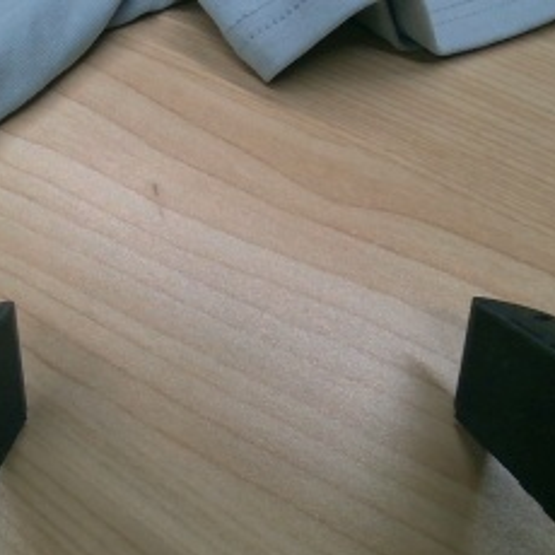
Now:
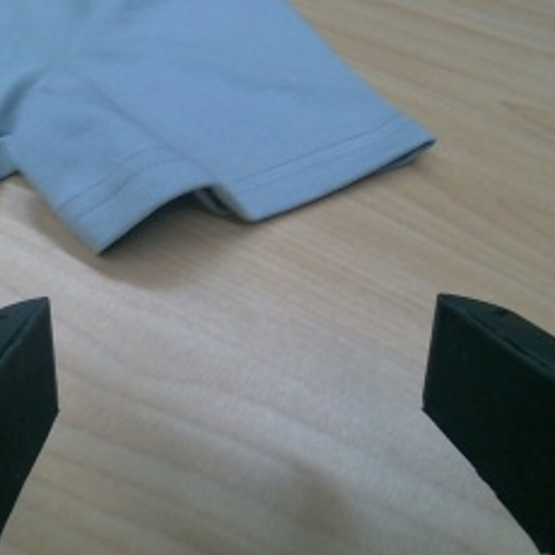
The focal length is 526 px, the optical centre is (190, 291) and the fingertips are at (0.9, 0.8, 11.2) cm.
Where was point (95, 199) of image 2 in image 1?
[272, 14]
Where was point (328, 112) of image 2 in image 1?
out of view
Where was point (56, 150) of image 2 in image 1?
out of view
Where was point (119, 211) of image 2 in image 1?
[299, 27]
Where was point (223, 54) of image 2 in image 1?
out of view
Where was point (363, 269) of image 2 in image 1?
out of view
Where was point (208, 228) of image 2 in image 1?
[386, 64]
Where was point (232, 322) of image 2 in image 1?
[418, 155]
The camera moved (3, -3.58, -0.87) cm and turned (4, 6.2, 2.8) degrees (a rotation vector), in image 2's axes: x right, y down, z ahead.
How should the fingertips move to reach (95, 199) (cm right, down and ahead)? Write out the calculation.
Same point in image 1: (272, 14)
Lens distortion: small
Corrected for the turn = (272, 14) rotated by (-4, -6.2, -2.8) degrees = (201, 60)
Disparity in y = 60 - 199 = -139 px
Pixels from centre = 60 - 291 = -231 px
Depth = (focal length · move down - pixels from centre · move ahead) / disparity = (526 · (-3.58) - (-231) · (-0.87)) / (-139) = (-1883.08 - 200.97) / (-139) = -2084.05 / (-139) = 15.0 cm
Right of the camera = (x - centre x) · depth / focal length = (95 - 190) · 15.0 / 526 = -2.7 cm
Down from the camera = (y - centre y) · depth / focal length = (199 - 291) · 15.0 / 526 = -2.6 cm
From the fingertips = (right, down, depth) - fingertips = (-2.7, -2.6, 15.0) - (0.9, 0.8, 11.2) = (-3.6, -3.4, 3.8) cm
Would the fingertips close on that exact spot? no
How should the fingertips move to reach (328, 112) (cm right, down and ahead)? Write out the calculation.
Same point in image 1: out of view, so can't triangulate
Estimated depth ≈ 19.7 cm
Right of the camera = (x - centre x) · depth / focal length = (328 - 190) · 19.7 / 526 = 5.2 cm
Down from the camera = (y - centre y) · depth / focal length = (112 - 291) · 19.7 / 526 = -6.7 cm
From the fingertips = (right, down, depth) - fingertips = (5.2, -6.7, 19.7) - (0.9, 0.8, 11.2) = (4.3, -7.5, 8.5) cm
Would the fingertips close on that exact spot? no
